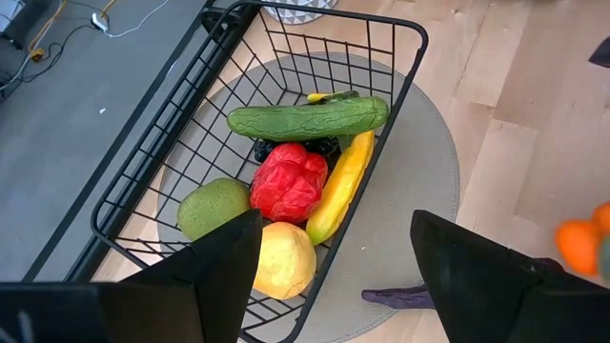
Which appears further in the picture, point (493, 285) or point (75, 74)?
point (75, 74)

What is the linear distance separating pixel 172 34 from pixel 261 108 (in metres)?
1.926

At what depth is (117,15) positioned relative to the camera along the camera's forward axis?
2067 mm

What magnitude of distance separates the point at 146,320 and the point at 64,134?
2204mm

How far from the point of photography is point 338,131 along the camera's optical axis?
273 mm

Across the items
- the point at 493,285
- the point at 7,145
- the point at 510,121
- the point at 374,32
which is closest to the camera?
the point at 493,285

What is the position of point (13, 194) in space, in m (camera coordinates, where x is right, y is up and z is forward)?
(-1.620, -0.112, 1.684)

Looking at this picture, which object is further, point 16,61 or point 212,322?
point 16,61

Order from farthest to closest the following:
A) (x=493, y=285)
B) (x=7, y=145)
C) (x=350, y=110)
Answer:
(x=7, y=145), (x=350, y=110), (x=493, y=285)

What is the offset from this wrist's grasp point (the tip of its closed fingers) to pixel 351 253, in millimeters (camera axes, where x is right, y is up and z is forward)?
(37, -66, 222)

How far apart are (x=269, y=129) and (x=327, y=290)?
17.6 centimetres

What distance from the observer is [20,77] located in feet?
6.705

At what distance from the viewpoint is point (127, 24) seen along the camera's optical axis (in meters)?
2.000

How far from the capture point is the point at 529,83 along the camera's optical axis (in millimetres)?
345

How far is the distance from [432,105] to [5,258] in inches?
83.35

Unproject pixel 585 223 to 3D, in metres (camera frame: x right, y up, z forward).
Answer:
(0.239, -0.042, 0.262)

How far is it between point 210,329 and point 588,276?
33.1cm

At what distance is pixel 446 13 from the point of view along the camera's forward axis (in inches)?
16.45

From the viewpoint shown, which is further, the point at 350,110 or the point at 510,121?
the point at 510,121

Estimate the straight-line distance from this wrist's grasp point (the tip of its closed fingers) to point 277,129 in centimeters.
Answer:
19.3

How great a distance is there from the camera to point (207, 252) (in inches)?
2.91

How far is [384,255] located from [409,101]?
0.628 ft

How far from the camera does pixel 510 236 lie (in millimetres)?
295

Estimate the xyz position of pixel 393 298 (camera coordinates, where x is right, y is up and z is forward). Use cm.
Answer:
(7.9, -11.5, 28.4)

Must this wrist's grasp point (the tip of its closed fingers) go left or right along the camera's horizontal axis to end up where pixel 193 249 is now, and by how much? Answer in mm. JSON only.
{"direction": "left", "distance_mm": 39}

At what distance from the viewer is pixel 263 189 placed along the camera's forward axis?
292mm

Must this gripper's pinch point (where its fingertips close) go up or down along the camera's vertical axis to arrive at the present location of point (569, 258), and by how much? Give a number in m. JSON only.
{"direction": "down", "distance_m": 0.054}
